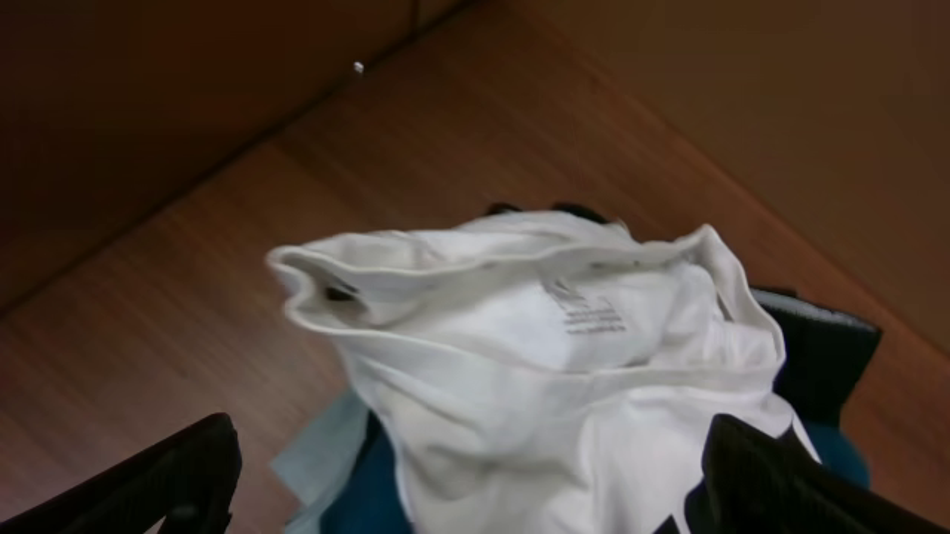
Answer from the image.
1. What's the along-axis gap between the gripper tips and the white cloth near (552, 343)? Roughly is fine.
The white cloth near (552, 343): 8 centimeters.
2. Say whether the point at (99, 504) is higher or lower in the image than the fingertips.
The point at (99, 504) is lower in the image.
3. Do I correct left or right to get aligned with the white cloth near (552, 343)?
Right, that's it.
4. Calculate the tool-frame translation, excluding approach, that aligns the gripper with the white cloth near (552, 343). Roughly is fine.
Shift 3 centimeters to the right and 3 centimeters down.
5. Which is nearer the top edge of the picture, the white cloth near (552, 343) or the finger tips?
The white cloth near (552, 343) is closer to the top edge than the finger tips.
